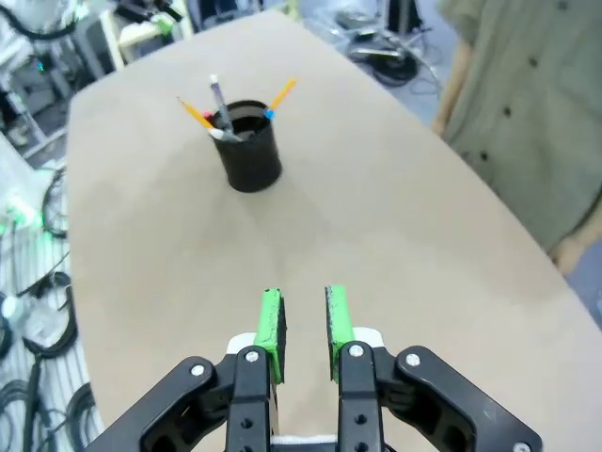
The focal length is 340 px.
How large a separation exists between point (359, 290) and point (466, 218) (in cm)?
17.2

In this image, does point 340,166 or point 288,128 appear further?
point 288,128

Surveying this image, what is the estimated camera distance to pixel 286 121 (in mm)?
533

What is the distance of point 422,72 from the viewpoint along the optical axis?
6.702ft

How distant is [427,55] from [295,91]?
2.04m

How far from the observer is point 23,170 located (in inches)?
24.35

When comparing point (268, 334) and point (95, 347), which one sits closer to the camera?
point (268, 334)

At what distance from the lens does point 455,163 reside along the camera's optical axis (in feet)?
1.50

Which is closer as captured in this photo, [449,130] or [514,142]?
[514,142]

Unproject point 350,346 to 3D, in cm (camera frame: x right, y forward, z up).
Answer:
(1.5, 10.1, -3.4)

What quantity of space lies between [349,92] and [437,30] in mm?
2464

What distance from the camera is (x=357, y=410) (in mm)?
75

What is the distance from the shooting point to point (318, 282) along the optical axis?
0.39 m

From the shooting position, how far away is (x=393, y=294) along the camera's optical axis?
1.211 ft

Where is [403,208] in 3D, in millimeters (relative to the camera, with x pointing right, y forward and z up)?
(130, 425, 32)

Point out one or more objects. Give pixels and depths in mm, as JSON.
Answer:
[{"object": "pen holder", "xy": [249, 147], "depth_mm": 390}]

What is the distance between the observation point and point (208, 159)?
0.50m

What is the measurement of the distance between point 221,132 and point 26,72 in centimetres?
305.6
